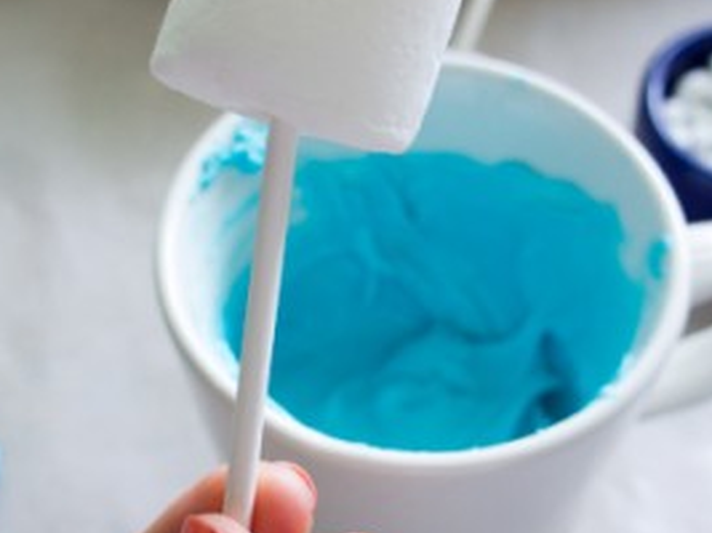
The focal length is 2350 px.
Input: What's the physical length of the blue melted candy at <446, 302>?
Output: 0.073 m
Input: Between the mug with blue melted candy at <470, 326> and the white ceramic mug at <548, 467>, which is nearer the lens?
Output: the white ceramic mug
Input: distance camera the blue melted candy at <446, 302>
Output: 0.422 m
